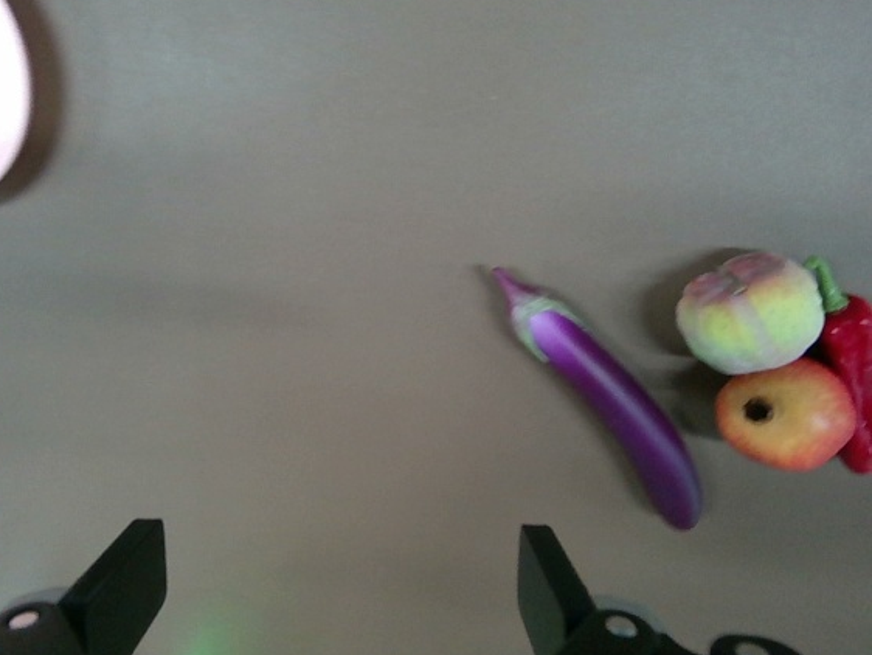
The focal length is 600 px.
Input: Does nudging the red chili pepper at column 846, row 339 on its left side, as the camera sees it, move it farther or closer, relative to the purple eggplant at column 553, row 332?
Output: farther
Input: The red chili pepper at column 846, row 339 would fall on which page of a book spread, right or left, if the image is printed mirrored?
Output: left
